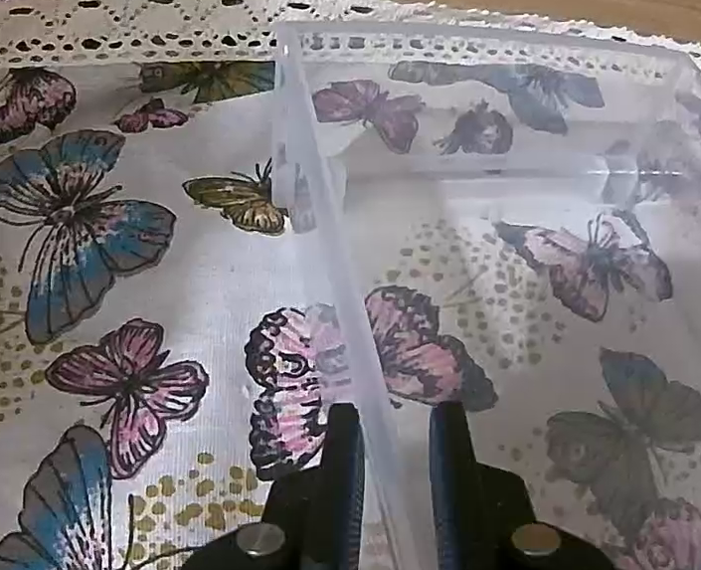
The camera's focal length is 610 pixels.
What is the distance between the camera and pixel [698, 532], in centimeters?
roughly 16.2 cm

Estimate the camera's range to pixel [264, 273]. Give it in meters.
roughly 0.207 m

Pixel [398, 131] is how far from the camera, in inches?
roughly 8.5 in

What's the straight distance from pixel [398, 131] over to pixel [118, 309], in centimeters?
roughly 11.6 cm

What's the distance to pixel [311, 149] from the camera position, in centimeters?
roughly 14.6 cm

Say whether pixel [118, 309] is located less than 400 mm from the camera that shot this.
yes

